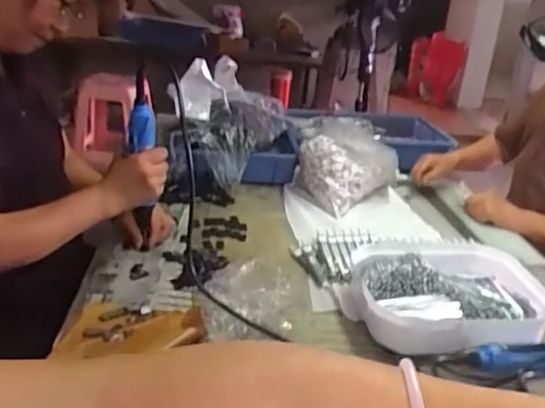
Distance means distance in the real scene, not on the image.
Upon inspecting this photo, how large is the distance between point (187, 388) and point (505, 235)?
1.05 metres

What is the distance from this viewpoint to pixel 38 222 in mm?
807

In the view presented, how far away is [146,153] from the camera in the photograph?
88.3cm

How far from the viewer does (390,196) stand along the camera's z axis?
1.31m

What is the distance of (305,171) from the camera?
4.063 feet

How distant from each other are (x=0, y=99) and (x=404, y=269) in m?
0.69

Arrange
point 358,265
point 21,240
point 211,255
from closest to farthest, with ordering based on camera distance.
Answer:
1. point 21,240
2. point 358,265
3. point 211,255

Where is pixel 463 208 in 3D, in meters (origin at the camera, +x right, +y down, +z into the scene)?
(0.433, 0.010, 1.234)

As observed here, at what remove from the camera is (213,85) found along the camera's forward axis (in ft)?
4.31

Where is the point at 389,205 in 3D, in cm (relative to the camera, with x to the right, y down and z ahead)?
(27.1, 0.4, 126.8)

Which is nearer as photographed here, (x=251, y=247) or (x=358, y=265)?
(x=358, y=265)

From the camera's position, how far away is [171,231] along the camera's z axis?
1029mm

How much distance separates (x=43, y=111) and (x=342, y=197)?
1.970 feet

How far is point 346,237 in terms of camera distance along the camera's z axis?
101.3cm

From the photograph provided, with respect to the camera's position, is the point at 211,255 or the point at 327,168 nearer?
the point at 211,255

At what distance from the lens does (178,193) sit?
119.3cm

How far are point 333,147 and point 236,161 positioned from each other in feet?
0.73

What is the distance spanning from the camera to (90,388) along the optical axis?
24.5 centimetres

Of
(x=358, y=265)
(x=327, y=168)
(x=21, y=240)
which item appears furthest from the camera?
(x=327, y=168)

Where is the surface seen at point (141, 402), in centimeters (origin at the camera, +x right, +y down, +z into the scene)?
(-5.5, 8.4, 23.8)

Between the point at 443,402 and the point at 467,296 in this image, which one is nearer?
the point at 443,402

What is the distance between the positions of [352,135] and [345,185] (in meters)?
0.13

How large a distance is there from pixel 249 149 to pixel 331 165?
0.655 feet
